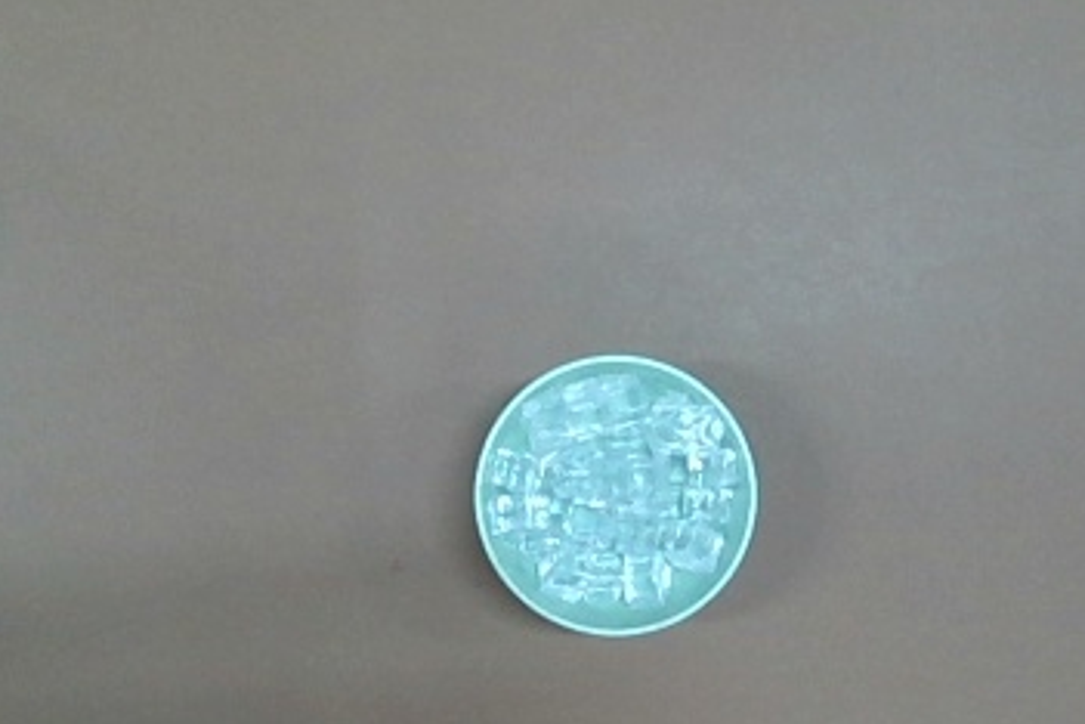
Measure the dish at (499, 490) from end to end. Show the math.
Physical size: about 13.5 cm
Edges: (474, 496), (758, 496)
Size in pixels = 758 - 474 = 284 px
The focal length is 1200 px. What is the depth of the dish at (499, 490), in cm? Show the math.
Distance = focal length * physical size / size in pixels = 1200 * 13.5 / 284 = 57.0 cm
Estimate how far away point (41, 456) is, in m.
0.61
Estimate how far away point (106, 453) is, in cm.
61.3
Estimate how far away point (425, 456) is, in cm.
61.6
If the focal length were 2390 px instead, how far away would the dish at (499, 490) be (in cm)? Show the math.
Distance = focal length * physical size / size in pixels = 2390 * 13.5 / 284 = 113.6 cm
